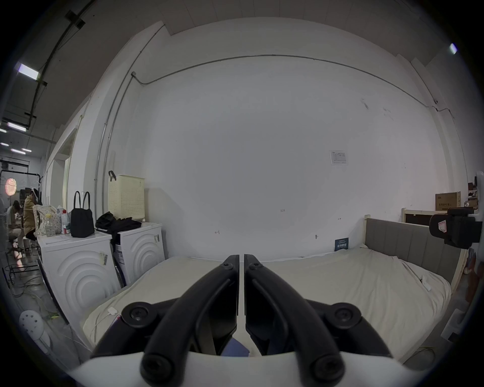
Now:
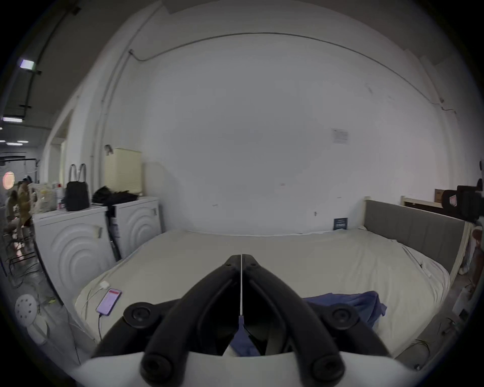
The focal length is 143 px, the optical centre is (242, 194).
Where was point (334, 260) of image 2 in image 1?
[334, 283]
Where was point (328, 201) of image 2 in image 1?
[329, 223]
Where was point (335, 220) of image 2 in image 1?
[336, 241]
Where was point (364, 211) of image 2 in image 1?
[364, 230]
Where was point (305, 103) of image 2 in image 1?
[302, 127]
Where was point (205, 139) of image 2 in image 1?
[206, 168]
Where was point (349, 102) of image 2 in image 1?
[346, 121]
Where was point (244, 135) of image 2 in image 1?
[244, 163]
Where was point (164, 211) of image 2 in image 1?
[168, 237]
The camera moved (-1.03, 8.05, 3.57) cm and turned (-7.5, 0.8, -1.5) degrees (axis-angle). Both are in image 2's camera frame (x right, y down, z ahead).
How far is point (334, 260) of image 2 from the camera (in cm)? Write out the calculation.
Same point in image 1: (334, 283)
Lens distortion: too large to triangulate
Depth: about 69.3 cm
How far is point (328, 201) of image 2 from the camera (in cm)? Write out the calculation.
Same point in image 1: (329, 223)
Lens distortion: too large to triangulate
Depth: about 125.6 cm
